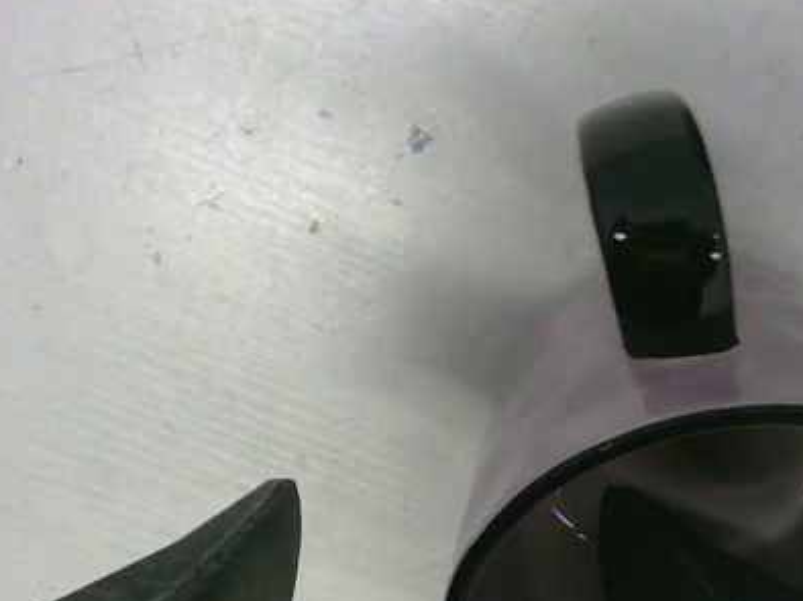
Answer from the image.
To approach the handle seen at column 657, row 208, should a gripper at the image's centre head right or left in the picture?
Right
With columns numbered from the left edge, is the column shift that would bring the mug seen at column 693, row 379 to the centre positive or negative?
Negative
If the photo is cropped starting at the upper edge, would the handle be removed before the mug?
Yes
